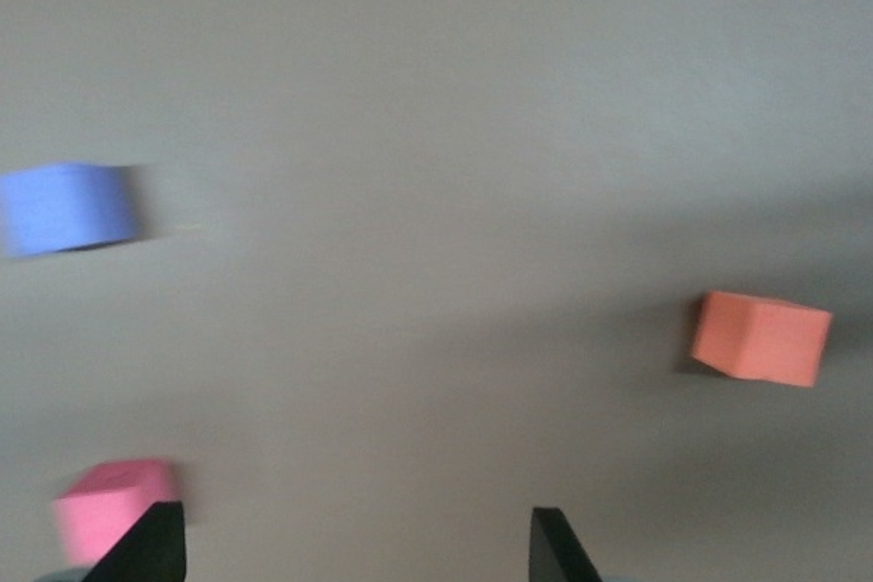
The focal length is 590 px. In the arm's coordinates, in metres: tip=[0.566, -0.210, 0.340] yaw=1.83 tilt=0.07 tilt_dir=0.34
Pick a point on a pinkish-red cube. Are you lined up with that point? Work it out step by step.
Pinkish-red cube: at (96, 511)
Going straight down, the gripper lands at: (380, 331)
Error right in the picture ~ -0.229 m
Error up in the picture ~ -0.132 m
Picture right, in the arm's axes = (cos(yaw), sin(yaw)) = (cos(1.83), sin(1.83)) = (-0.256, 0.967)
Picture up, in the arm's axes = (-sin(yaw), cos(yaw)) = (-0.967, -0.256)
Move = error right * picture right + error up * picture up = -0.229 * (-0.256, 0.967) + (-0.132) * (-0.967, -0.256) = (0.186, -0.188) m
Goal = tip + move = (0.566, -0.210) + (0.186, -0.188) = (0.752, -0.398) m
Length of the move = sqrt(0.186**2 + (-0.188)**2) = 0.264 m
Lined up (within 0.02 m)? 0.264 >= 0.02, so no
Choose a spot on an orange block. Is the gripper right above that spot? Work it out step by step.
Orange block: at (751, 337)
Going straight down, the gripper lands at: (380, 331)
Error right in the picture ~ 0.282 m
Error up in the picture ~ -0.001 m
Picture right, in the arm's axes = (cos(yaw), sin(yaw)) = (cos(1.83), sin(1.83)) = (-0.256, 0.967)
Picture up, in the arm's axes = (-sin(yaw), cos(yaw)) = (-0.967, -0.256)
Move = error right * picture right + error up * picture up = 0.282 * (-0.256, 0.967) + (-0.001) * (-0.967, -0.256) = (-0.071, 0.273) m
Goal = tip + move = (0.566, -0.210) + (-0.071, 0.273) = (0.495, 0.063) m
Length of the move = sqrt((-0.071)**2 + 0.273**2) = 0.282 m
Lined up (within 0.02 m)? 0.282 >= 0.02, so no
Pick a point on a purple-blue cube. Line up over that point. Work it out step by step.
Purple-blue cube: at (62, 206)
Going straight down, the gripper lands at: (380, 331)
Error right in the picture ~ -0.223 m
Error up in the picture ~ 0.107 m
Picture right, in the arm's axes = (cos(yaw), sin(yaw)) = (cos(1.83), sin(1.83)) = (-0.256, 0.967)
Picture up, in the arm's axes = (-sin(yaw), cos(yaw)) = (-0.967, -0.256)
Move = error right * picture right + error up * picture up = -0.223 * (-0.256, 0.967) + 0.107 * (-0.967, -0.256) = (-0.046, -0.243) m
Goal = tip + move = (0.566, -0.210) + (-0.046, -0.243) = (0.520, -0.453) m
Length of the move = sqrt((-0.046)**2 + (-0.243)**2) = 0.247 m
Already lined up (within 0.02 m)? 0.247 >= 0.02, so no
